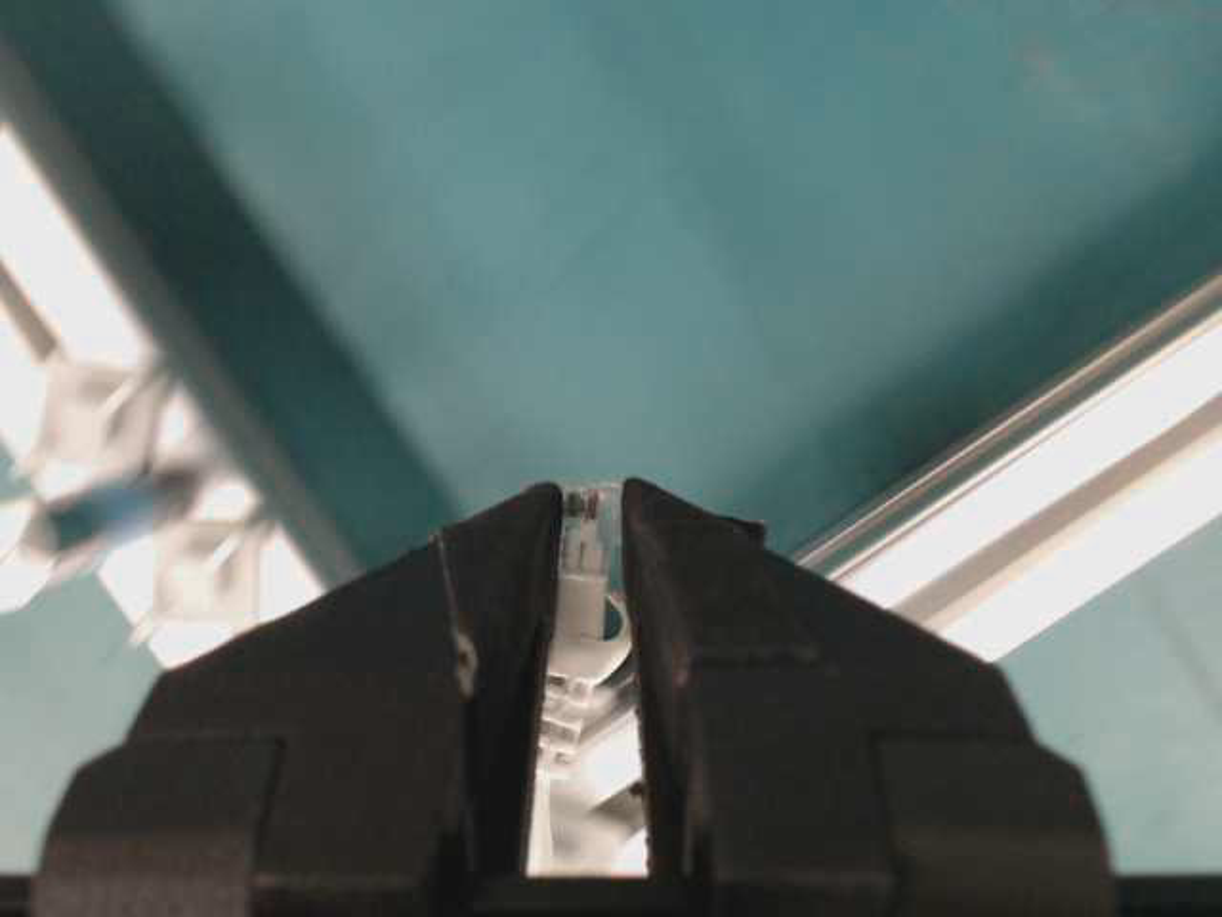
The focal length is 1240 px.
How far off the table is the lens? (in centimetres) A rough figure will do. About 24 cm.
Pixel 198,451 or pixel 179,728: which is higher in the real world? Pixel 179,728.
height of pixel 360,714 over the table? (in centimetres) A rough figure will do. About 17 cm.
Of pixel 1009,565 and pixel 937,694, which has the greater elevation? Pixel 937,694.
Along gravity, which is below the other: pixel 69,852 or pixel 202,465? Pixel 202,465.
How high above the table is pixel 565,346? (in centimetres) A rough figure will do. About 0 cm.
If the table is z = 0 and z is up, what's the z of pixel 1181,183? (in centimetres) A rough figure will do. About 0 cm.
